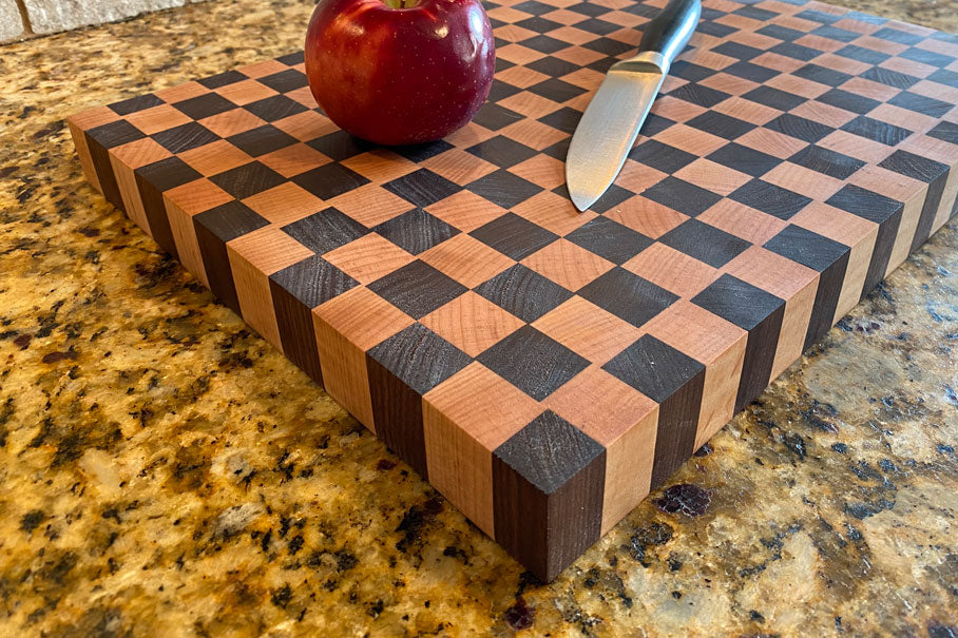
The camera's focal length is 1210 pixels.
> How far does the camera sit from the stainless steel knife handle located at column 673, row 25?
60.0 centimeters
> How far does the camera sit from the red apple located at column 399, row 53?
48.5 centimeters
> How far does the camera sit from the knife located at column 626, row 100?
54.8 centimeters
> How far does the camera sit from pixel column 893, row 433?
43.1 centimeters
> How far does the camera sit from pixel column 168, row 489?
40.8 centimeters
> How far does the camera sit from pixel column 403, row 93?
49.2 centimeters
